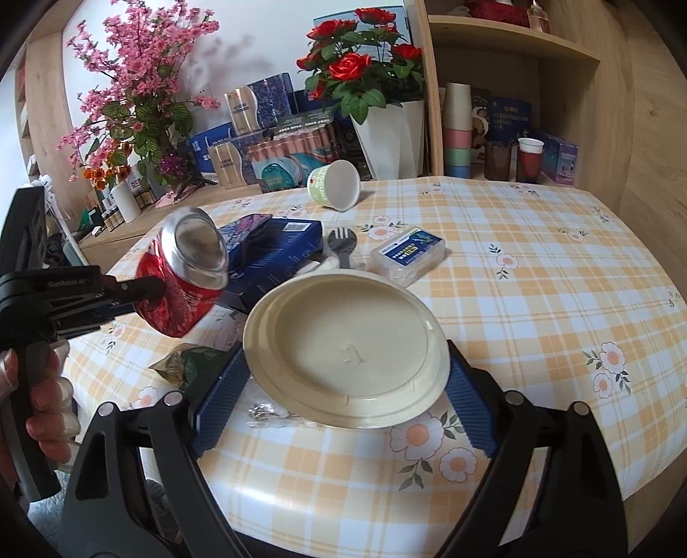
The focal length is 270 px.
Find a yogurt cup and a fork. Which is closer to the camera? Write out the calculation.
Yogurt cup: at (332, 185), depth ≈ 40.9 cm
Fork: at (342, 241), depth ≈ 26.1 cm
Compare the depths: 26.1 < 40.9
Closer: fork
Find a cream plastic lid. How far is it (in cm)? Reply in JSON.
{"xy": [347, 349], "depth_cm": 12.0}
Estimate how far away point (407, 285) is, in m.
0.277
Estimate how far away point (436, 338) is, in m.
0.104
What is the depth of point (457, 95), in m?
0.412
